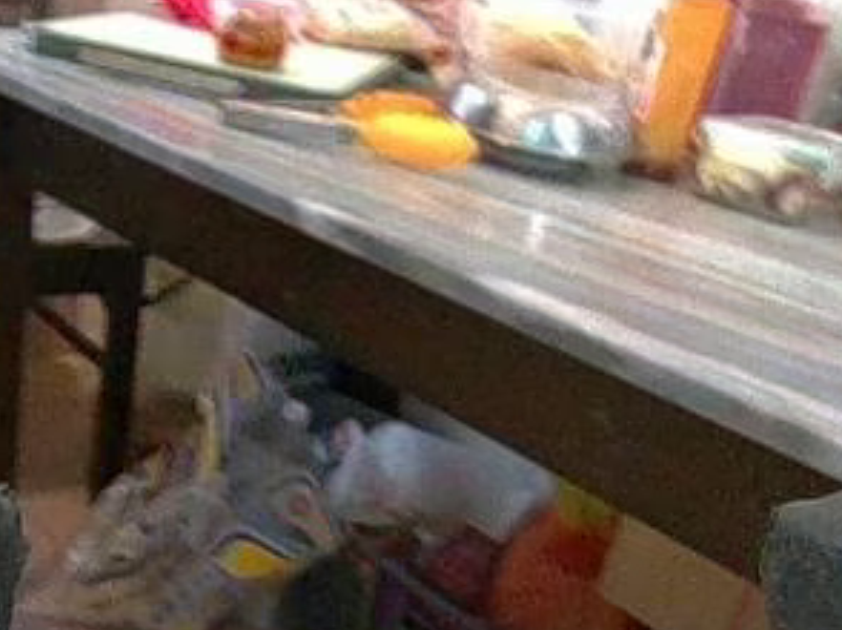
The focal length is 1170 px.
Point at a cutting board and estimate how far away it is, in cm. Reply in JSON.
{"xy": [164, 52], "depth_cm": 98.5}
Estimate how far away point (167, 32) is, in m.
1.09
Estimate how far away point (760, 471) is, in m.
0.55
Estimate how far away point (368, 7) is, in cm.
124.7
